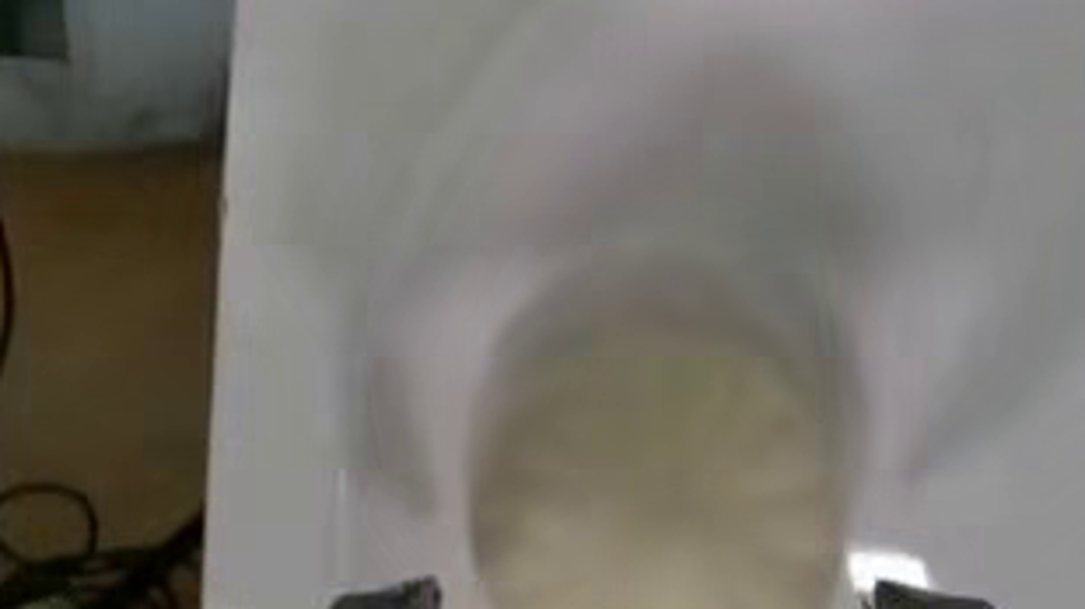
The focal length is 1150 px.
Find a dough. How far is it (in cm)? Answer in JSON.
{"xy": [656, 484], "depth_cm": 22.5}
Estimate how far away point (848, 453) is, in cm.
26.2
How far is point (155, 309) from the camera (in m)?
1.031
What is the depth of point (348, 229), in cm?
27.1
